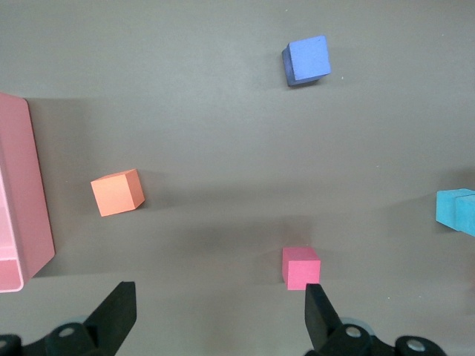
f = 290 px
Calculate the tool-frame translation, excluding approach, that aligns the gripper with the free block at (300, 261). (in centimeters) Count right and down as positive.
(12.0, 11.3)
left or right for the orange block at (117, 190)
left
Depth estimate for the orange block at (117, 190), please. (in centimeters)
47.8
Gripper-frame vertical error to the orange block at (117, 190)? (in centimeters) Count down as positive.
-1.8
